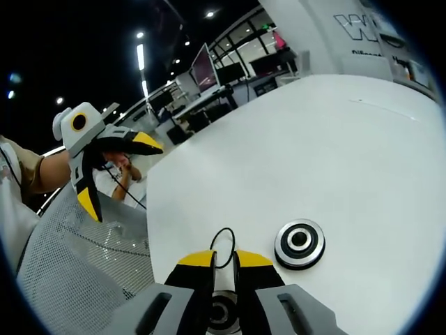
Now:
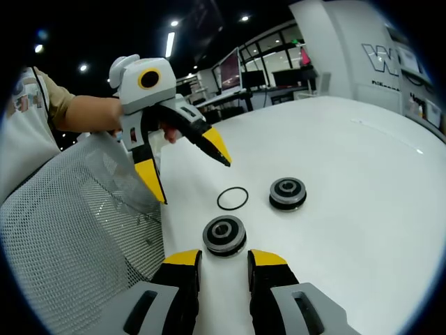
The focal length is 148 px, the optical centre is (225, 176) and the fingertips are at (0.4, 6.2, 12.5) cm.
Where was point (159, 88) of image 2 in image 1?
[89, 127]
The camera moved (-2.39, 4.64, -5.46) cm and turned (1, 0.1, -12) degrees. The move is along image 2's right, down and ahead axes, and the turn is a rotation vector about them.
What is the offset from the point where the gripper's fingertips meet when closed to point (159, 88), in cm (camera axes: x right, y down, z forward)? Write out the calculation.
In image 1: (89, 127)
Lens distortion: too large to triangulate
Depth ≈ 14.4 cm
Right of the camera ≈ -8.0 cm
Down from the camera ≈ -10.7 cm
From the fingertips = (right, down, depth) - fingertips = (-8.0, -10.7, 14.4) - (0.4, 6.2, 12.5) = (-8.4, -16.9, 1.9) cm
Would the fingertips close on that exact spot? no
